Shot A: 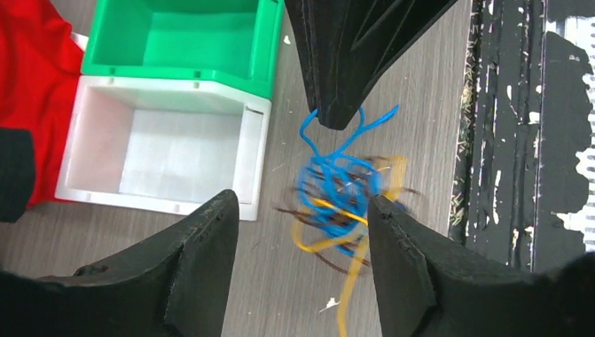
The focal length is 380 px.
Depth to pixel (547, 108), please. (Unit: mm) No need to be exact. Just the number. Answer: 356
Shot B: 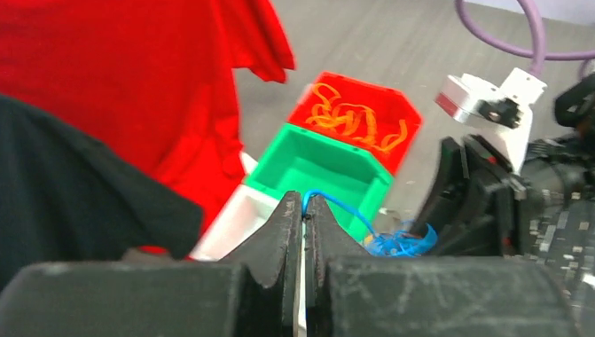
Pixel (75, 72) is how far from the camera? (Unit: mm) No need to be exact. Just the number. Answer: 488
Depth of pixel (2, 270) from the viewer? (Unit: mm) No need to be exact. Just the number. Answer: 508
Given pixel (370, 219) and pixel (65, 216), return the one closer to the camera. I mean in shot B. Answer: pixel (65, 216)
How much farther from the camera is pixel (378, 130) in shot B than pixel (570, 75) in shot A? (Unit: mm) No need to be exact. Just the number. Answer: 281
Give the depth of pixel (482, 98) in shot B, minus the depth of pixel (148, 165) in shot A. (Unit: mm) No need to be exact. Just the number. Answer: -182
